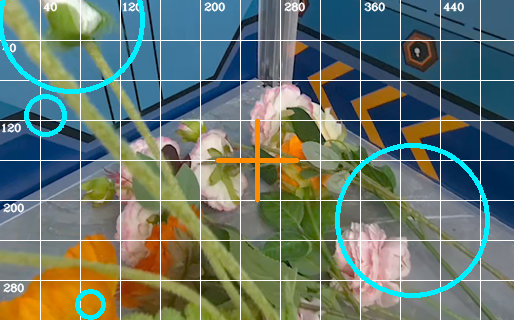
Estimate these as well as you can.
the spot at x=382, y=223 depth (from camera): 43.8cm
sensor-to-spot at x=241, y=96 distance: 59.8cm
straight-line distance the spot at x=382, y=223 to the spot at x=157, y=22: 33.9cm
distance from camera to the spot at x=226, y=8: 56.4cm
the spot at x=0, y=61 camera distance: 39.7cm
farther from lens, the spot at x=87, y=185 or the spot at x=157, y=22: the spot at x=157, y=22
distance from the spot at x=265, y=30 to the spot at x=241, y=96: 10.7cm
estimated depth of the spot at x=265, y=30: 62.6cm
